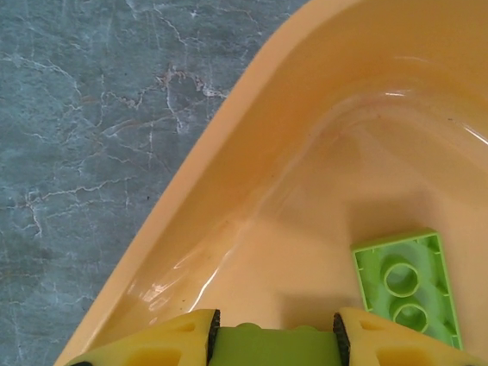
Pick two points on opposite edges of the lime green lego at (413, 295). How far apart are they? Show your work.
Actual size ≈ 3.1 cm
Edge pixels: (365, 306), (449, 288)
Apparent size = √((449 - 365)² + (306 - 288)²) = 86 px
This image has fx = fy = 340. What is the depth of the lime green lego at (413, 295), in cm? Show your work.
Distance from the camera = focal length · actual size / apparent size = 340 · 3.1 / 86 = 12.3 cm
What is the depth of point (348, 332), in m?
0.078
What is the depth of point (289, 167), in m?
0.135
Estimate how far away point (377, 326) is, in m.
0.080
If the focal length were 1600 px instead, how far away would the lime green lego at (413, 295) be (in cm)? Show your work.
Distance from the camera = focal length · actual size / apparent size = 1600 · 3.1 / 86 = 57.7 cm
